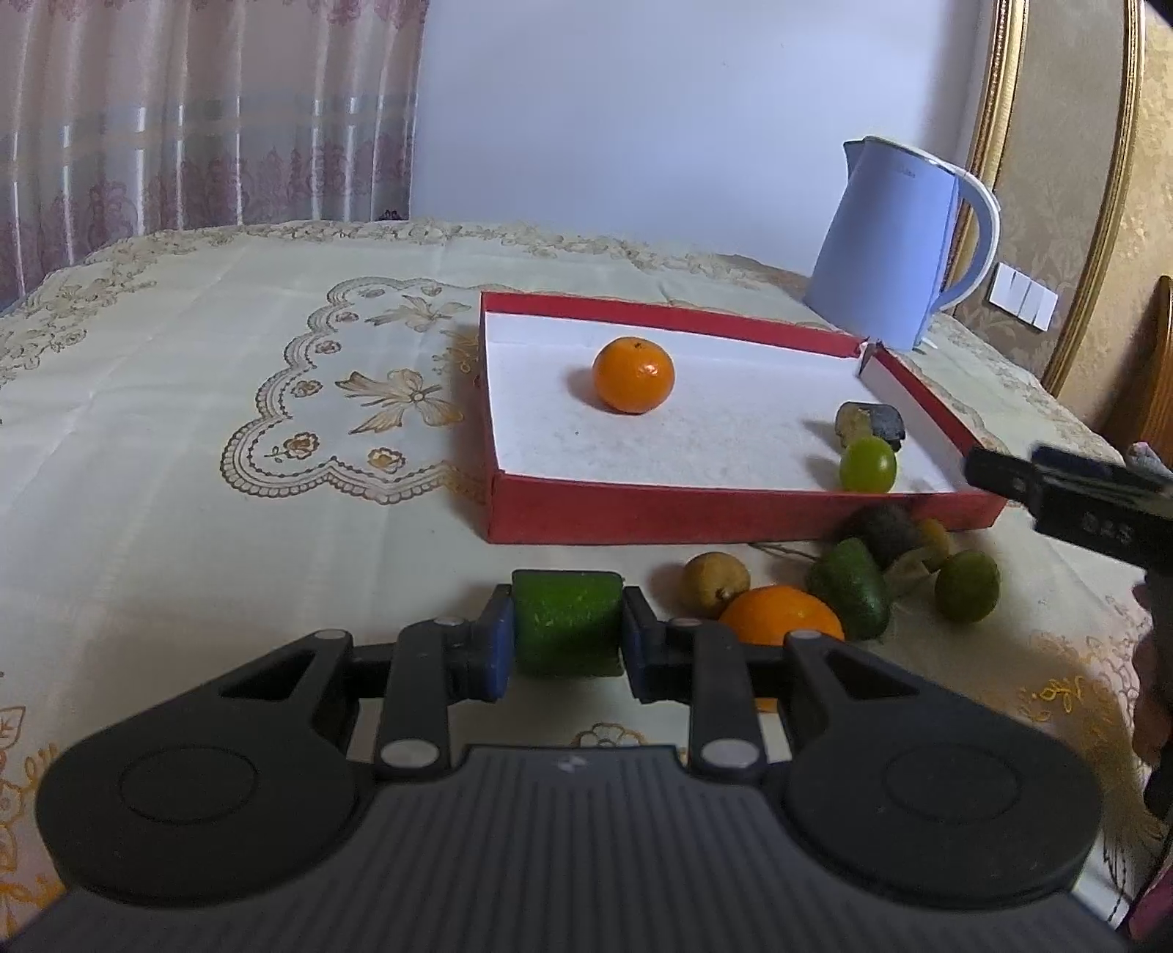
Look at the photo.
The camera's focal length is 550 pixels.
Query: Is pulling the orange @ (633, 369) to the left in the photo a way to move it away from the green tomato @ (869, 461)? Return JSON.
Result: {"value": "yes"}
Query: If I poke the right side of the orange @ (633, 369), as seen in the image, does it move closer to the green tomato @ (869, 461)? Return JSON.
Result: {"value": "no"}
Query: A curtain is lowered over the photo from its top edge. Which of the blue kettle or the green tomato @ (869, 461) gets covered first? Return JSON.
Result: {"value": "the blue kettle"}
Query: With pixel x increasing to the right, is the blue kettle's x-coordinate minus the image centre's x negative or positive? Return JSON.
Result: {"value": "positive"}
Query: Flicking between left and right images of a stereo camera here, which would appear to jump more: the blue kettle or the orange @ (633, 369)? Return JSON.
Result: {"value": "the orange"}
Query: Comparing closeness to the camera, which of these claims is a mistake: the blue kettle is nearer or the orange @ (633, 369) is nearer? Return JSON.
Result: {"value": "the blue kettle is nearer"}
